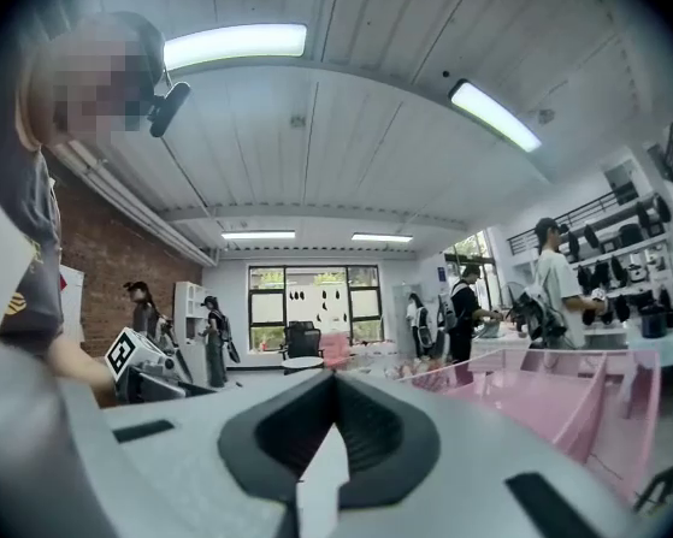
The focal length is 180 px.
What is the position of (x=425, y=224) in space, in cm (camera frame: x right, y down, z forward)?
(163.9, -84.2, 314.6)

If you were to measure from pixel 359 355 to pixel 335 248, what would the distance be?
266.5cm

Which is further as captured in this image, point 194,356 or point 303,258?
point 303,258

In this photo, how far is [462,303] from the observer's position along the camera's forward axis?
5.840ft

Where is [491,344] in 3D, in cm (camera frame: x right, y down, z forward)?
(163.8, 77.1, 147.0)

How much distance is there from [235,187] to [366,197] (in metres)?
1.84

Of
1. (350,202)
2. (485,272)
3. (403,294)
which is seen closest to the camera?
(350,202)

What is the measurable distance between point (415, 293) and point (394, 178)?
3076 millimetres

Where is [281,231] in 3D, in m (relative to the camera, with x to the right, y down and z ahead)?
(-0.878, -0.599, 2.823)

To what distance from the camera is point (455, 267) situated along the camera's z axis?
5.34m

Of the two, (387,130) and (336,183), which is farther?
(336,183)

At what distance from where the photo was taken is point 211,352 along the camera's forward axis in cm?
257.3

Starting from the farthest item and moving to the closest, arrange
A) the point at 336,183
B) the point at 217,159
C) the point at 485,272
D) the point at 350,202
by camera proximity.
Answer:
1. the point at 485,272
2. the point at 350,202
3. the point at 336,183
4. the point at 217,159

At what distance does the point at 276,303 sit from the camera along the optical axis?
4254mm

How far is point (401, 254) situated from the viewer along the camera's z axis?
4959 millimetres

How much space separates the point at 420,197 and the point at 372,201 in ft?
2.50

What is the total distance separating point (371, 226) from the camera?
3.57 m

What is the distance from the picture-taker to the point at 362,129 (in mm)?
1535

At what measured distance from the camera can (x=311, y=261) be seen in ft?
15.30

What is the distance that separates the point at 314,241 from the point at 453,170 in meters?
3.00

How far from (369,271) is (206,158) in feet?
14.00

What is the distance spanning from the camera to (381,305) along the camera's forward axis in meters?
4.70

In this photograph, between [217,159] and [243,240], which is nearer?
[217,159]
